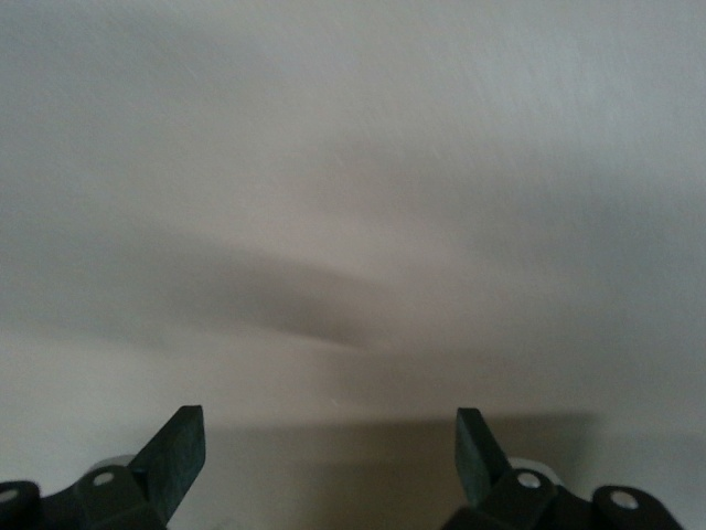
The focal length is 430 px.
**Looking at this photo, what's the depth of the spot at pixel column 656, row 389 (cm)? Reply in plain English.**
Along the camera's viewing axis, the spot at pixel column 656, row 389 is 23.5 cm out.

**what is distance of the spot at pixel column 113, row 294 to the camera
Report lengths in cm. Reply in plain English.**
The estimated depth of the spot at pixel column 113, row 294 from the camera is 19.5 cm.

**Which sits in front relative to the camera, the spot at pixel column 34, row 266 or the spot at pixel column 324, row 469? Reply in plain English.**
The spot at pixel column 34, row 266 and the spot at pixel column 324, row 469 differ in depth, and the closer of them is the spot at pixel column 34, row 266.

